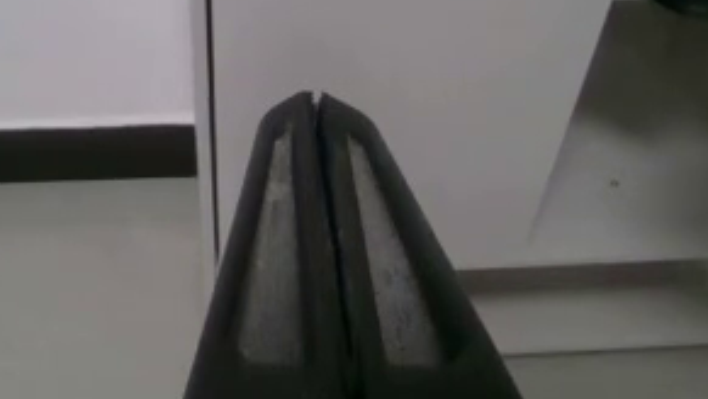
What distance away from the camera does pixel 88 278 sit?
0.801m

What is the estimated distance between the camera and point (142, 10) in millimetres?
764

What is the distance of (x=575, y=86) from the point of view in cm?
55.7

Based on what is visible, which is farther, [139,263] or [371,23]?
[139,263]

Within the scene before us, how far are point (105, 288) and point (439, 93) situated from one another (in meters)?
0.436

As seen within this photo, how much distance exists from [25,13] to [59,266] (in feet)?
0.856

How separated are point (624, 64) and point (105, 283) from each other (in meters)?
0.593

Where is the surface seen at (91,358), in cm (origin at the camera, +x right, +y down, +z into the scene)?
(-25.0, 15.2, 74.3)

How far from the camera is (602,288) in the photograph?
826 mm

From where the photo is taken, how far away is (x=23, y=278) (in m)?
0.791

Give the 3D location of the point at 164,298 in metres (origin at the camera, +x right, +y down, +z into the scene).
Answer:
(-0.192, 0.099, 0.795)

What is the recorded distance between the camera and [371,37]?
19.29 inches

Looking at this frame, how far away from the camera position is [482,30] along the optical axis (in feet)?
1.658

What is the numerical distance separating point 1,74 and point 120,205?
191 millimetres

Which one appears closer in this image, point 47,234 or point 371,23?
point 371,23

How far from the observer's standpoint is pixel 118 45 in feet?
2.578

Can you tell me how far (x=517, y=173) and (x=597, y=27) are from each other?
0.418 feet

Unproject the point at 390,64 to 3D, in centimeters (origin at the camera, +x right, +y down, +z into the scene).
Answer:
(2.2, -8.5, 50.7)

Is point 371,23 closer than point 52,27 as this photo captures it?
Yes

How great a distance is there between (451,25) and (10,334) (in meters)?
0.524

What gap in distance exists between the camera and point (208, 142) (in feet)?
1.676
